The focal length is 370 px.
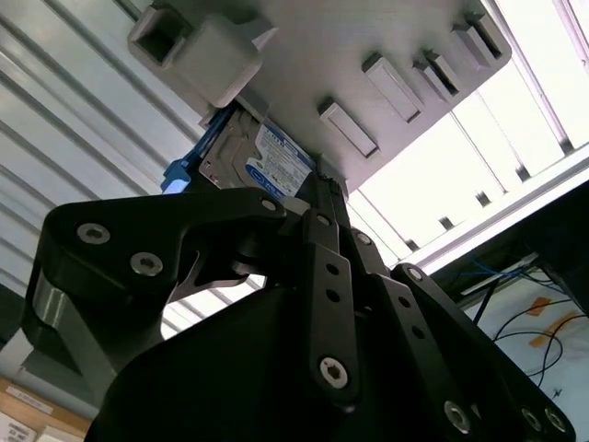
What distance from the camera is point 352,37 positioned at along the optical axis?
267 millimetres

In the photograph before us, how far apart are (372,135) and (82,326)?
27.1 centimetres

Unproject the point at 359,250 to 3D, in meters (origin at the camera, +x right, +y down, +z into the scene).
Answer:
(0.021, 0.010, 0.119)

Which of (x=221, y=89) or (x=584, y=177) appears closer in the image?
(x=221, y=89)

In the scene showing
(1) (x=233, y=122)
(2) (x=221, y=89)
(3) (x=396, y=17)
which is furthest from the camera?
(3) (x=396, y=17)

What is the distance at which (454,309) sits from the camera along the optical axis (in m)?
0.110

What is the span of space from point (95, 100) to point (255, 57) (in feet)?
0.703

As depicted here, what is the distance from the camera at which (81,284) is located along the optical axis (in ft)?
0.236

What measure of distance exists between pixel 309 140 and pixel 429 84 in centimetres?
10.3

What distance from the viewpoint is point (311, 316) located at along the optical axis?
75 millimetres

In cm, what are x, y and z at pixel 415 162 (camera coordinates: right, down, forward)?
(10.8, -5.0, 32.4)

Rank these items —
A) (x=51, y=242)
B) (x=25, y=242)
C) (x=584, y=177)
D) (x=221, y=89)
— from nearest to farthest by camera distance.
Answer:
1. (x=51, y=242)
2. (x=221, y=89)
3. (x=584, y=177)
4. (x=25, y=242)

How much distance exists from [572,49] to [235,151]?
0.889 ft

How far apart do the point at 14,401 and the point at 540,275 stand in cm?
142.8

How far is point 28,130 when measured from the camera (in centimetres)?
31.6

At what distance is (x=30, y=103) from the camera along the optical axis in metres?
0.305

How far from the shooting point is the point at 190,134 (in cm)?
31.5

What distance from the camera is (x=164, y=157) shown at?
1.071 ft

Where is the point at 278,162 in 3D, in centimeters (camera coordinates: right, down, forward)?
(-1.0, -3.8, 24.4)

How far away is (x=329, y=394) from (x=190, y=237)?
0.052 metres

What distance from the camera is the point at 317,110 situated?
0.294 metres

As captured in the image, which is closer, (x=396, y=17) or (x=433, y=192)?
(x=396, y=17)

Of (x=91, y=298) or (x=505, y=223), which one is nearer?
(x=91, y=298)
